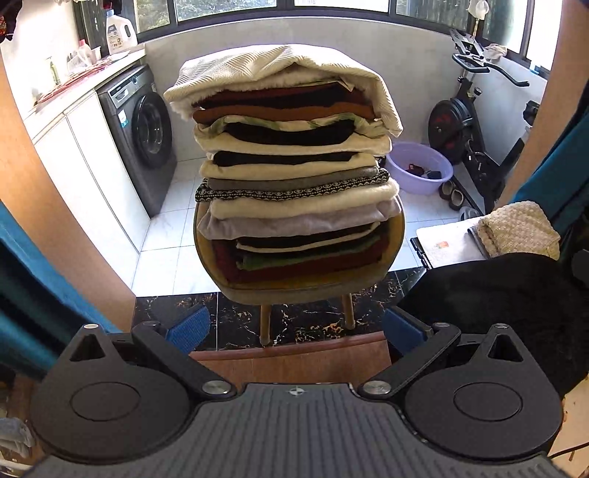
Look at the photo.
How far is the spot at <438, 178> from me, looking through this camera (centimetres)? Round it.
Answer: Approximately 150 centimetres.
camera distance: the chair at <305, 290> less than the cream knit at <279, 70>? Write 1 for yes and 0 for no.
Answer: 0
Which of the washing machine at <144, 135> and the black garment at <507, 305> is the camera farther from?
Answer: The farther one is the washing machine.
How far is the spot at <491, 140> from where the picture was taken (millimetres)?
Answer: That's 1388 millimetres.
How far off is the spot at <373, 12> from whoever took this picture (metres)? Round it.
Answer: Close to 1.24 metres.
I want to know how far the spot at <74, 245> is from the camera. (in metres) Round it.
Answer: I'd estimate 0.71 metres.
